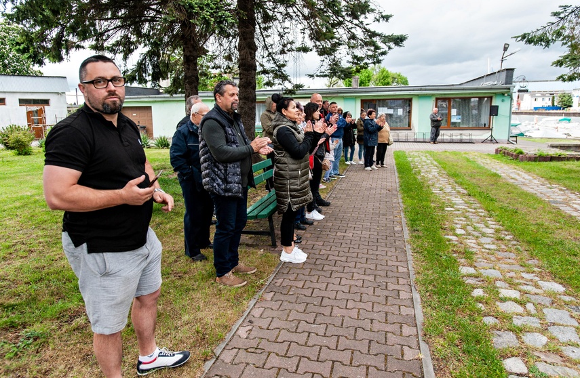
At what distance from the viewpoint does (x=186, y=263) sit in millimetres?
4656

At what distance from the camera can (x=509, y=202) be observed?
771cm

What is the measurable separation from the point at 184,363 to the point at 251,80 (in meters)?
7.58

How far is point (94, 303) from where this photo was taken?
2.17m

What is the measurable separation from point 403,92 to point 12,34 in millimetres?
20925

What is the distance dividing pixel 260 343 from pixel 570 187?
921cm

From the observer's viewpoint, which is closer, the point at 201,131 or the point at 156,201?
the point at 156,201

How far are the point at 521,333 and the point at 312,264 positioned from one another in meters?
2.27

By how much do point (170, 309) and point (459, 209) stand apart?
5.80 meters

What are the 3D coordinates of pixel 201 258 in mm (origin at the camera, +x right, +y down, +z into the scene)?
(-1115, 872, 4742)

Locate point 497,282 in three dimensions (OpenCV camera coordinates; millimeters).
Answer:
(2285, 1034, 4160)

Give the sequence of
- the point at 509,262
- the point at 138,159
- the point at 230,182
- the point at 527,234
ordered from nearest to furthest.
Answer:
the point at 138,159
the point at 230,182
the point at 509,262
the point at 527,234

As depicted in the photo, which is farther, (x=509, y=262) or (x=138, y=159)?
(x=509, y=262)

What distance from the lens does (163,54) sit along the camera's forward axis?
11.1 m

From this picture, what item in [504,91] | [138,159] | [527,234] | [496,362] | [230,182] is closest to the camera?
[138,159]

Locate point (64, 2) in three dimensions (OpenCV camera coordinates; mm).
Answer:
(-3553, -2940, 5945)

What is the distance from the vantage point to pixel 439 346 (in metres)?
3.01

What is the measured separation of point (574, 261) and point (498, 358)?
261 cm

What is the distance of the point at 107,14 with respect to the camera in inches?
335

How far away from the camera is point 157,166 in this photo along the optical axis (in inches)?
492

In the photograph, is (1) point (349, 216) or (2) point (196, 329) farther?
(1) point (349, 216)

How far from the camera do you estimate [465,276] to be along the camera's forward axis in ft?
14.1

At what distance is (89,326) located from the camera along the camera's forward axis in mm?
3340
